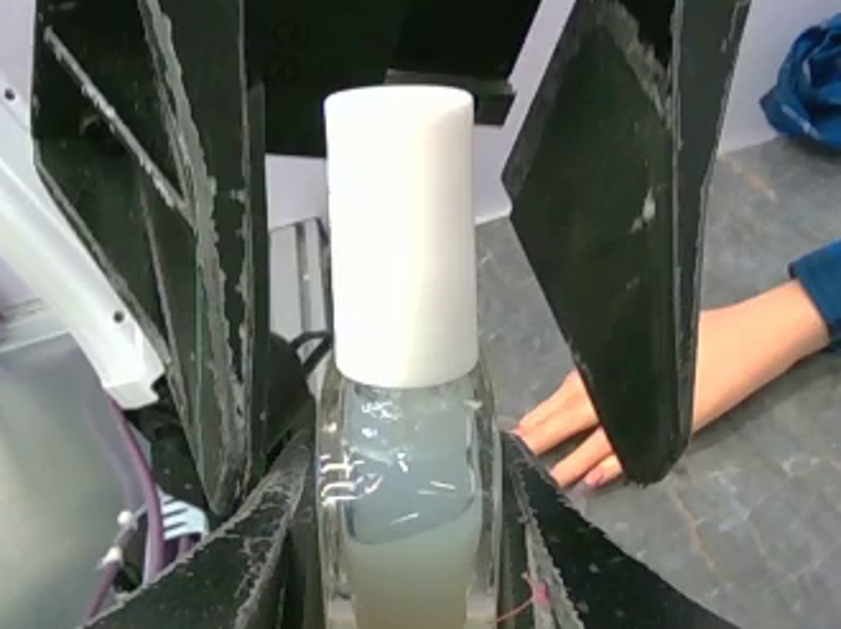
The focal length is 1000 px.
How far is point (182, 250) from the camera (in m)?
0.141
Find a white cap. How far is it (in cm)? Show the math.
Location: (396, 230)
Endpoints: (398, 87), (404, 387)
Apparent size = √((404 - 398)² + (387 - 87)²) = 300 px
Physical size ≈ 3.2 cm
Depth = focal length × physical size / apparent size = 1000 × 3.2 / 300 = 10.7 cm
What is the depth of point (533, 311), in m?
0.693
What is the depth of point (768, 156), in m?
0.755
